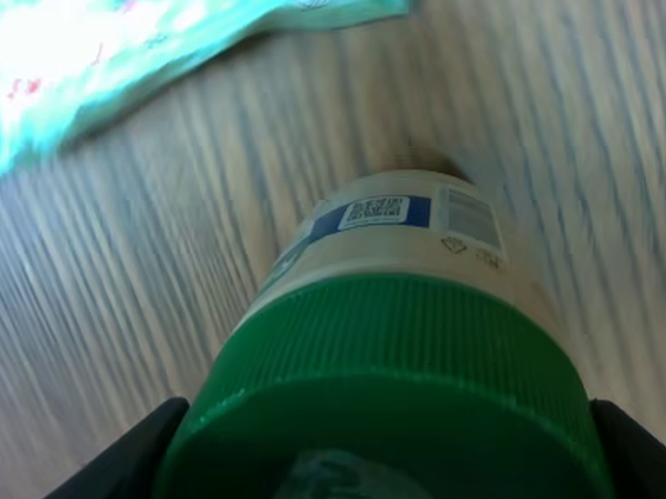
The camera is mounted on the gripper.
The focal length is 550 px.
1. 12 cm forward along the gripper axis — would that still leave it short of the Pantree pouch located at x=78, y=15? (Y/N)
N
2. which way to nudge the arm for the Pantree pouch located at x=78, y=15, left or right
left
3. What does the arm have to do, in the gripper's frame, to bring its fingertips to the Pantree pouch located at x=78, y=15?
7.1 cm left, 6.5 cm up, 5.5 cm forward
